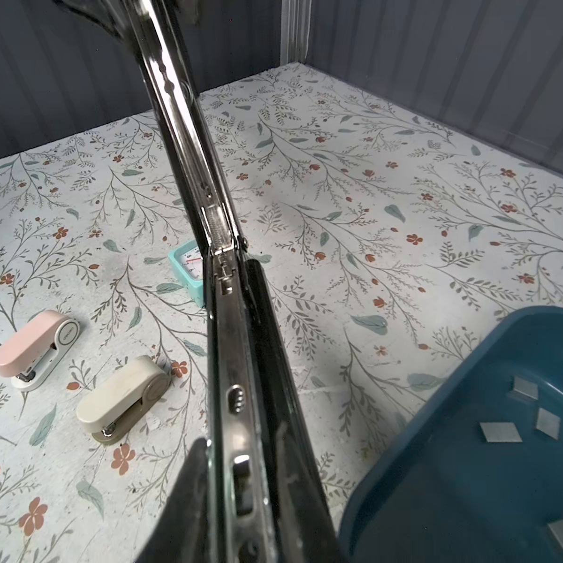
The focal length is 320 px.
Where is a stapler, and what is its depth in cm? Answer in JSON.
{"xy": [27, 356], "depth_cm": 25.9}
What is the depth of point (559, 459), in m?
0.216
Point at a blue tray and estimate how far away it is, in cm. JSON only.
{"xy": [455, 497], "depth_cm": 20.8}
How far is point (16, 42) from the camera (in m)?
0.492
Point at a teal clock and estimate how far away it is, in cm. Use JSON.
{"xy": [186, 261], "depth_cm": 33.3}
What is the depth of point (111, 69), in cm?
58.1
